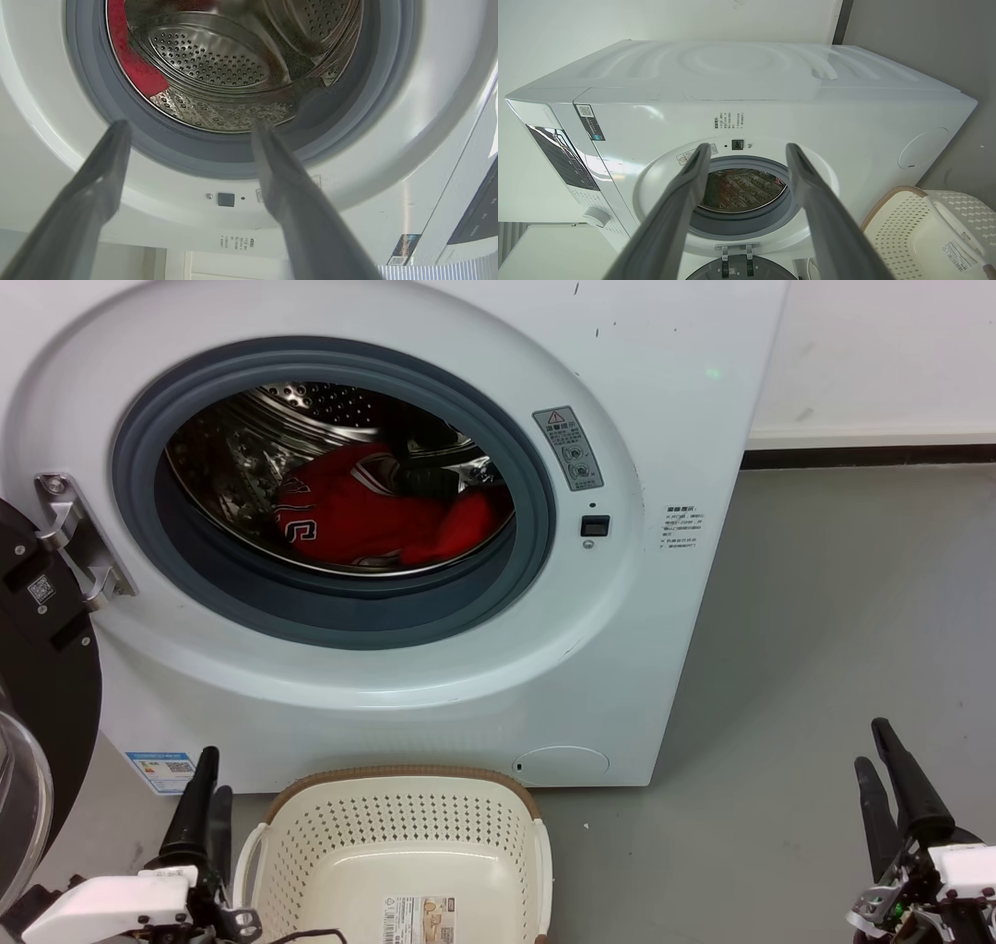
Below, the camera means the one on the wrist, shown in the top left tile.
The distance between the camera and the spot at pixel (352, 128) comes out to 37cm.
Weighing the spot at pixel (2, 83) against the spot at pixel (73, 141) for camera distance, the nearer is the spot at pixel (2, 83).
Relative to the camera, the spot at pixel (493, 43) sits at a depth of 30cm.
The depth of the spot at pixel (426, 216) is 42cm.
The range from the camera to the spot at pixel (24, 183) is 39cm.
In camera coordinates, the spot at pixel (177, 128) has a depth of 43cm.
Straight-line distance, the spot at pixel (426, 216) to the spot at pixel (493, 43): 22cm.
